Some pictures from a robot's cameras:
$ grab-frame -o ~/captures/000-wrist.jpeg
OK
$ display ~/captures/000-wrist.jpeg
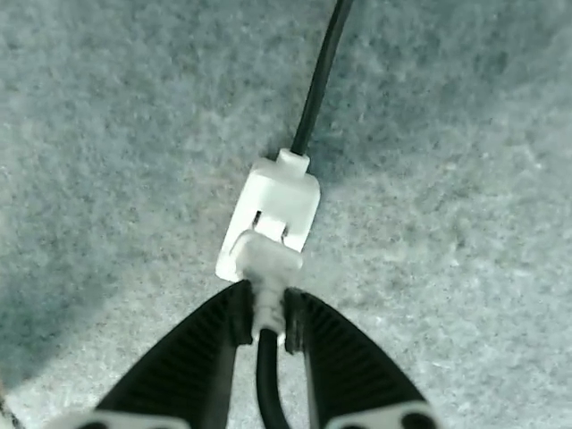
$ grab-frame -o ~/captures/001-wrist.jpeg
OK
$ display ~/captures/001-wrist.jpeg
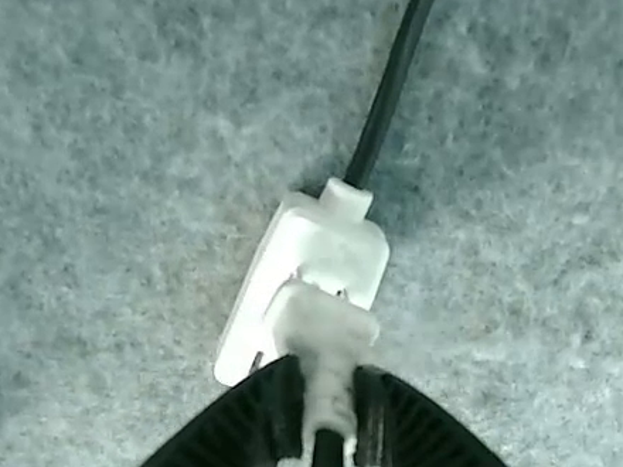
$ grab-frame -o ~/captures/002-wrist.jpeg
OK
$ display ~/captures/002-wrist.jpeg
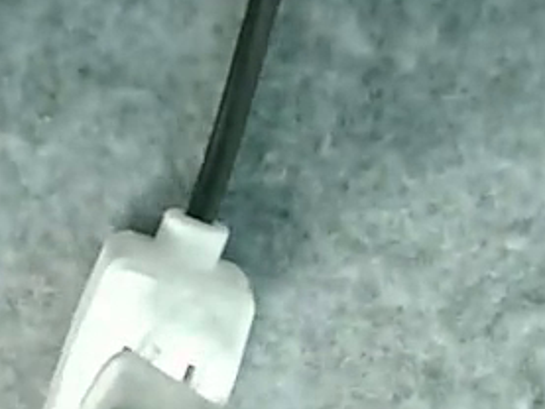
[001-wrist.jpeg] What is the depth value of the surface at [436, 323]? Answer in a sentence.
Looking through the camera, the surface at [436, 323] is about 17.2 cm away.
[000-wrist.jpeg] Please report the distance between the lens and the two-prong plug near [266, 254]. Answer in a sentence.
From the lens, the two-prong plug near [266, 254] is about 13.5 cm away.
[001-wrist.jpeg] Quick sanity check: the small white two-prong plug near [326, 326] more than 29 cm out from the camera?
No.
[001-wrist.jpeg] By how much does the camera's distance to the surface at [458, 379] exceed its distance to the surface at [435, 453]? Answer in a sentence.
The depth gap between the surface at [435, 453] and the farther surface at [458, 379] is 8.0 cm.
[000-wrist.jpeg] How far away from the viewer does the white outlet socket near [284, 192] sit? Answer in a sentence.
Judging by eye, the white outlet socket near [284, 192] is 15.0 cm from the camera.
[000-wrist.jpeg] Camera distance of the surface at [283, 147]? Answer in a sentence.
The distance between the camera and the surface at [283, 147] comes out to 15.6 cm.
